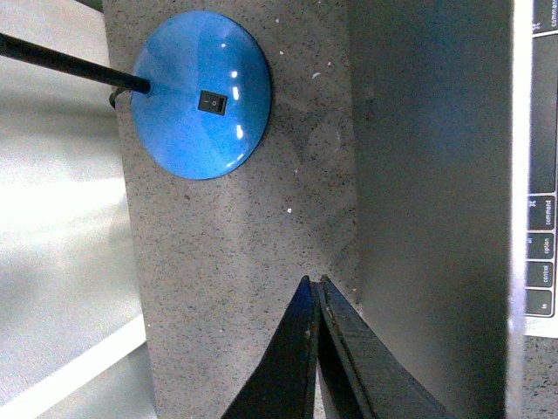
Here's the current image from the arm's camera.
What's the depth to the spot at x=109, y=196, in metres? approx. 0.348 m
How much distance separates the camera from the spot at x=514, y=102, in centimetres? approx. 7.6 cm
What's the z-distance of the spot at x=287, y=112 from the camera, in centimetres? approx. 27.5 cm
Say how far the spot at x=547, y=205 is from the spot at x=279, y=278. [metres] approx. 0.197 m
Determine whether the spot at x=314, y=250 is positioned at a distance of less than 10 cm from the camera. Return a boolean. false
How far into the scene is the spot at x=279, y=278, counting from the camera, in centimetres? approx. 30.0 cm
